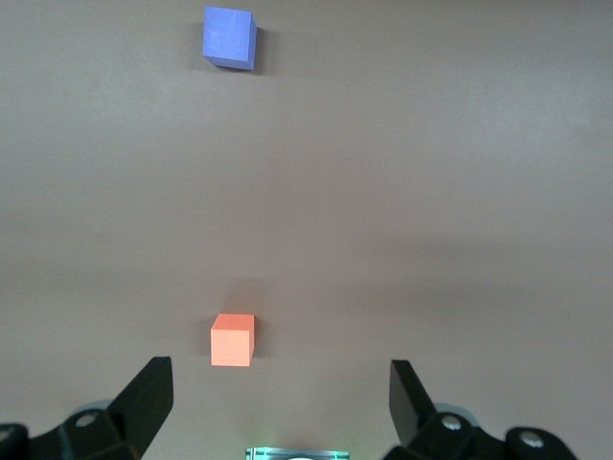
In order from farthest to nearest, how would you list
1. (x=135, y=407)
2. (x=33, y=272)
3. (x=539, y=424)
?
1. (x=539, y=424)
2. (x=33, y=272)
3. (x=135, y=407)

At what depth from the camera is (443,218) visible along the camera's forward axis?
60.1cm

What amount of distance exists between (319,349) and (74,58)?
595 mm

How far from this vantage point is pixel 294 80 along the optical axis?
550 mm

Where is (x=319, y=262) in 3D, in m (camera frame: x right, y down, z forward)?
(0.017, 0.050, 0.614)

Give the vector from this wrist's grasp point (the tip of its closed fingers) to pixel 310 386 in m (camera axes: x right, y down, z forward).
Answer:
(0.014, 0.220, 0.502)

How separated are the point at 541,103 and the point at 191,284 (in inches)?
24.62

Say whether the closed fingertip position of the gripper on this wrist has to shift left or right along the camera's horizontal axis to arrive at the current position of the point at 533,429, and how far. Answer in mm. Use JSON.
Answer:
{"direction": "right", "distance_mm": 71}

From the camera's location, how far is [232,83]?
54.9 cm

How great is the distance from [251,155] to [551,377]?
66.3 centimetres

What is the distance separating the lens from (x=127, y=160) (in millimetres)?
570

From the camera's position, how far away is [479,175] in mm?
587

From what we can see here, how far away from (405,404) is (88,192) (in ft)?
1.99

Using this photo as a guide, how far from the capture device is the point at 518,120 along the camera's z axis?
56.9 centimetres

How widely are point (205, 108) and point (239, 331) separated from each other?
1.133 feet

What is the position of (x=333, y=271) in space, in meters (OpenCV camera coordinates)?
(0.041, 0.067, 0.618)

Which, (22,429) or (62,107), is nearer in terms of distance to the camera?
(22,429)

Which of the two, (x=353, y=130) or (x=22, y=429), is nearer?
(x=22, y=429)

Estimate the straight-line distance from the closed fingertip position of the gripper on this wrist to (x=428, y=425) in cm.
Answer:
7.4

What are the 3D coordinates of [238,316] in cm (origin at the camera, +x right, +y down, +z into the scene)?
(-11.8, 14.4, 62.7)

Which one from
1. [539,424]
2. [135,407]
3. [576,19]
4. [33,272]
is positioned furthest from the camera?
[539,424]

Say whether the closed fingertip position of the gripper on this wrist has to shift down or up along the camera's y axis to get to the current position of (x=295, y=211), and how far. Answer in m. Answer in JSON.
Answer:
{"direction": "up", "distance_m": 0.092}

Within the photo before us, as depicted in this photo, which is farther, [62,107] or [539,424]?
[539,424]

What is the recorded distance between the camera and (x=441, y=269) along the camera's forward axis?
621 millimetres

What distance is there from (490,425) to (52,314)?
814 millimetres

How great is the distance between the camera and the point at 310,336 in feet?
2.11

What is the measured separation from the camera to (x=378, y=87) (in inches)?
21.83
